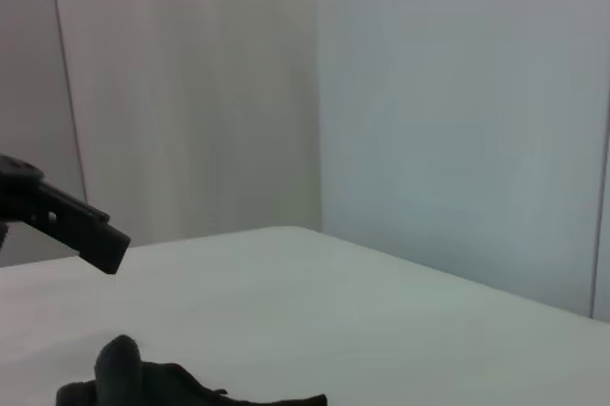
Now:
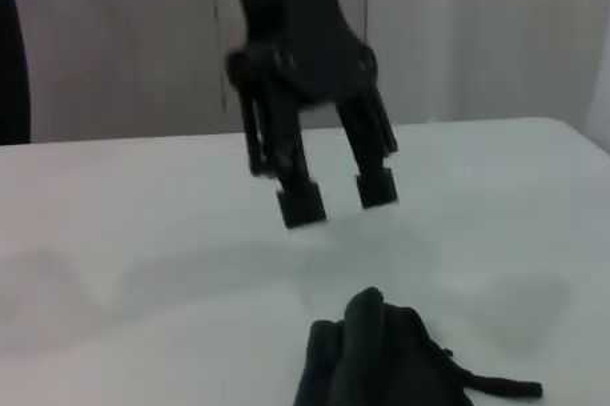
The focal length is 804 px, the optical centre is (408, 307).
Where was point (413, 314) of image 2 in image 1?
[177, 367]
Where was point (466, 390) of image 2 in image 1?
out of view
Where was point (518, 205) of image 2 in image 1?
[270, 284]
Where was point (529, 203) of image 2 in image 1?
[280, 281]
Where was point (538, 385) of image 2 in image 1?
[323, 397]
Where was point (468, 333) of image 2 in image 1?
[240, 379]
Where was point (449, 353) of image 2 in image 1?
[222, 392]
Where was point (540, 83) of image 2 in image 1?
[273, 224]
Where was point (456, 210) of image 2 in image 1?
[207, 297]
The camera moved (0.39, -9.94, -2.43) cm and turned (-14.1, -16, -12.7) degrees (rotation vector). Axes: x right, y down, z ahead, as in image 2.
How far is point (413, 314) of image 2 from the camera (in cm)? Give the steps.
Match in image 1: (177, 367)
Lens distortion: small
With the camera's turn undone = (177, 367) rotated by (14.1, 16, 12.7) degrees = (419, 143)
Disparity in y = 143 - 314 = -171 px
Pixels from centre = 143 - 307 = -164 px
Depth = (focal length * move down - pixels from centre * move ahead) / disparity = (804 * (-9.94) - (-164) * (-2.43)) / (-171) = (-7991.76 - 398.52) / (-171) = -8390.28 / (-171) = 49.1 cm
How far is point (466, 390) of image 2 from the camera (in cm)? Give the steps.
Match in image 1: out of view, so can't triangulate
Depth by eye ~ 45.1 cm
